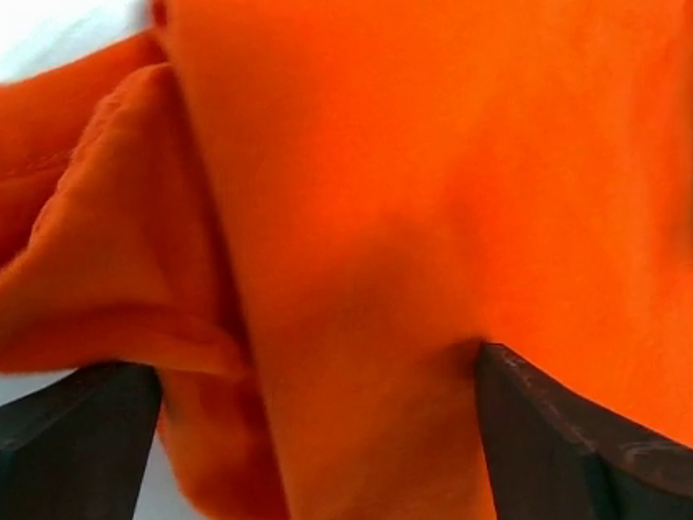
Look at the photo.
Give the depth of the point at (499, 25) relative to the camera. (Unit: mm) about 134 mm
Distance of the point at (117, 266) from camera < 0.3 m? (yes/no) yes
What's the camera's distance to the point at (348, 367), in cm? about 13.3 cm
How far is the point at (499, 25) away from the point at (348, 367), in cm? about 7.6 cm
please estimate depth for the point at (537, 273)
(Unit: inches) about 5.9 in
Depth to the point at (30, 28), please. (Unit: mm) about 127 mm
